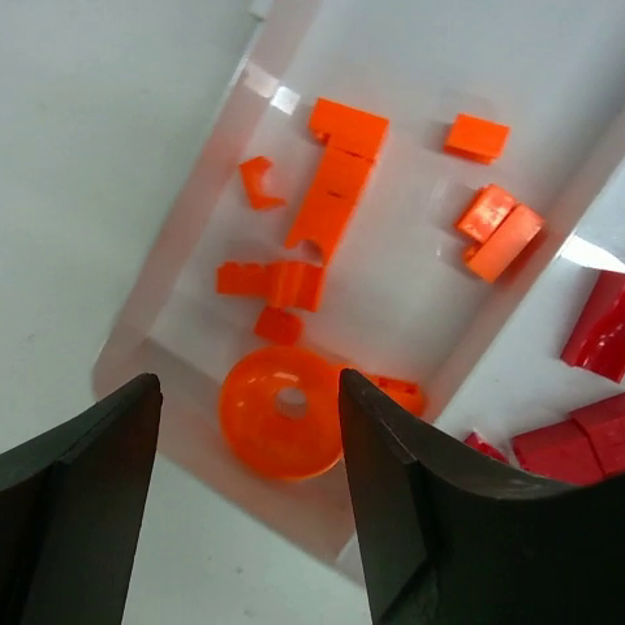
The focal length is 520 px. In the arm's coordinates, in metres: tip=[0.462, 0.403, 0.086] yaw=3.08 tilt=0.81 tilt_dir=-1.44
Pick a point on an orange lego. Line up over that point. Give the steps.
Orange lego: pixel (477, 139)
Where the gripper would land: (269, 364)
Error right in the picture ≈ 0.066 m
Error up in the picture ≈ 0.071 m
Picture right, in the arm's axes = (cos(yaw), sin(yaw)) = (cos(3.08), sin(3.08)) = (-0.998, 0.062)
Picture up, in the arm's axes = (-sin(yaw), cos(yaw)) = (-0.062, -0.998)
Move = error right × picture right + error up × picture up = 0.066 × (-0.998, 0.062) + 0.071 × (-0.062, -0.998) = (-0.070, -0.067) m
New position = tip + move = (0.462, 0.403) + (-0.070, -0.067) = (0.392, 0.336) m
Distance to move = √((-0.070)² + (-0.067)²) = 0.097 m
Lined up before moving (within 0.02 m)? 0.097 ≥ 0.02, so no
